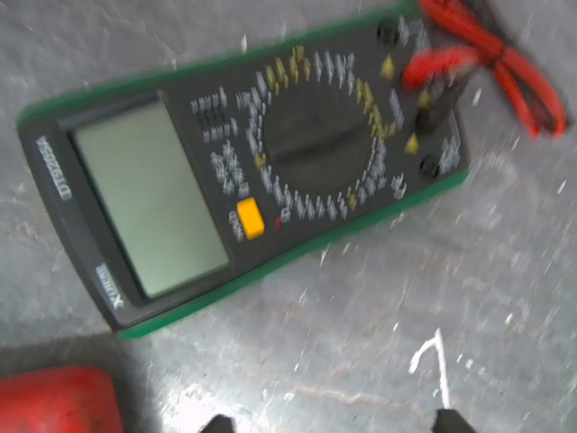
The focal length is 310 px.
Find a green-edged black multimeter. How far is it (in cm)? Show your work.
Pixel: (205, 169)
Endpoints: (56, 229), (416, 113)
Apparent size = sqrt((416 - 56)**2 + (229 - 113)**2) = 378 px
Real size ~ 14.7 cm
Depth = focal length * real size / apparent size = 310 * 14.7 / 378 = 12.1 cm
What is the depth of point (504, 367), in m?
0.185
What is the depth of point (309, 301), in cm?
16.0
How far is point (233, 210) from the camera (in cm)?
12.4
